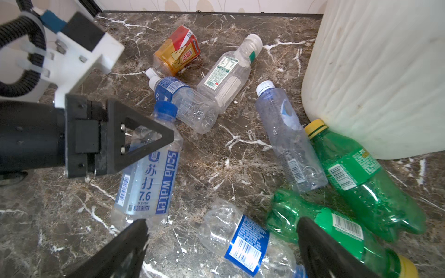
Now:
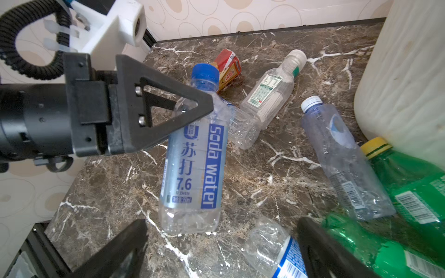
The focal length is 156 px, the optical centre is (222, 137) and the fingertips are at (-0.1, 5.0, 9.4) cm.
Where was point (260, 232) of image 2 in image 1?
[217, 214]
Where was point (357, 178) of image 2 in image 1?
[300, 156]
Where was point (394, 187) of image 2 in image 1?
[328, 163]
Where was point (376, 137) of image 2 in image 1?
[316, 119]
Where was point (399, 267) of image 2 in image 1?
[327, 228]
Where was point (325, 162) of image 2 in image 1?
[275, 143]
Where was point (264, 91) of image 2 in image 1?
[220, 73]
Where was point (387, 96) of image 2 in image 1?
[324, 80]
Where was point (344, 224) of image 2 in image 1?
[288, 197]
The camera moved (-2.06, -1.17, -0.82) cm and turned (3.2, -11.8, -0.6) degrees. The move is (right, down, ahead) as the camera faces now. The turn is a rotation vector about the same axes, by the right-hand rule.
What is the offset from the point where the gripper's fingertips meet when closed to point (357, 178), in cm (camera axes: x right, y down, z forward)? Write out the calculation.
In image 1: (300, 156)
Lens distortion: small
With the camera's turn undone = (300, 156) rotated by (-3.2, 11.8, 0.6) degrees = (346, 169)
Shift in x = 346 - 357 = -11 px
Pixels from centre = 346 - 222 = 124 px
Depth = (focal length * move right - pixels from centre * move ahead) / shift = (156 * (-2.06) - 124 * (-0.82)) / (-11) = (-321.36 - (-101.68)) / (-11) = -219.68 / (-11) = 20.0 cm
Right of the camera ~ 17.5 cm
Down from the camera ~ 4.9 cm
Offset = (right, down, depth) - fingertips = (17.5, 4.9, 20.0) - (-0.1, 5.0, 9.4) = (17.6, -0.1, 10.6) cm
Between the fingers? no
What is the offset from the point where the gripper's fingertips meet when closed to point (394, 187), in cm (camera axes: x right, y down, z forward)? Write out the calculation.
In image 1: (328, 163)
Lens distortion: small
With the camera's turn undone = (328, 163) rotated by (-3.2, 11.8, 0.6) degrees = (385, 180)
Shift in x = 385 - 394 = -9 px, too small to triangulate
Depth by eye ~ 19.1 cm
Right of the camera ~ 21.1 cm
Down from the camera ~ 5.8 cm
Offset = (right, down, depth) - fingertips = (21.1, 5.8, 19.1) - (-0.1, 5.0, 9.4) = (21.2, 0.8, 9.7) cm
Between the fingers? no
